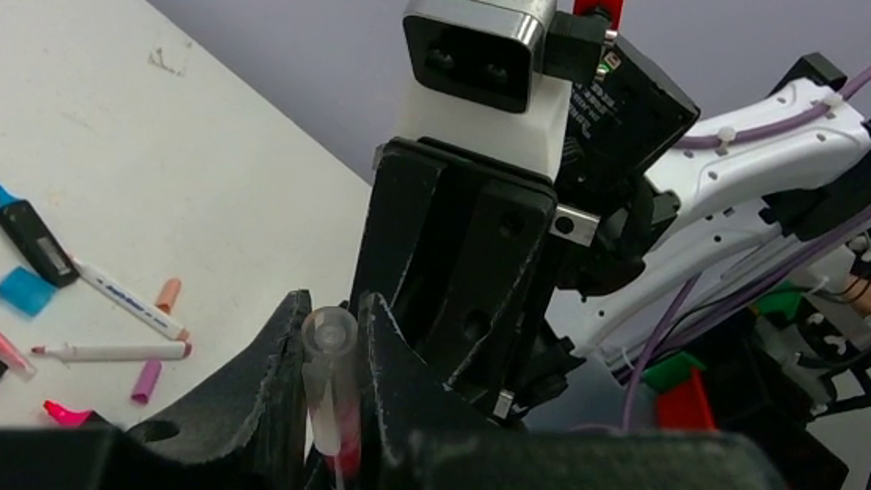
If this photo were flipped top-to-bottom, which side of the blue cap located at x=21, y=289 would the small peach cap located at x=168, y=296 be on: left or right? right
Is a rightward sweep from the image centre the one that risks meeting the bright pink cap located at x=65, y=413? no
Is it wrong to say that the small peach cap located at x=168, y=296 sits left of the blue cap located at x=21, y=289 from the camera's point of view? yes
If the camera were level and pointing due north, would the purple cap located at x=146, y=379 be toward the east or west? west
